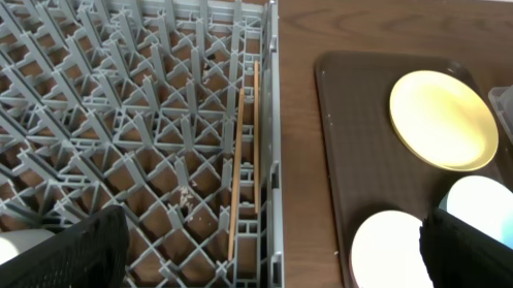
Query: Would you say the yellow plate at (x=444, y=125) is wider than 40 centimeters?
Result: no
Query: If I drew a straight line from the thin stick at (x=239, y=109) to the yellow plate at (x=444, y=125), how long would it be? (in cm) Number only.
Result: 34
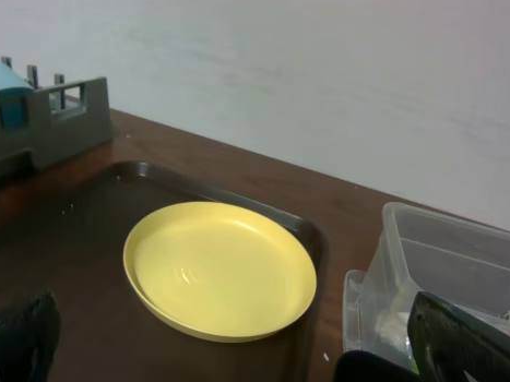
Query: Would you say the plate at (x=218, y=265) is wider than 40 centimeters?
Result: no
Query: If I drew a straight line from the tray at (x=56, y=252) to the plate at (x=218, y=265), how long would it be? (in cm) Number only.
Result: 16
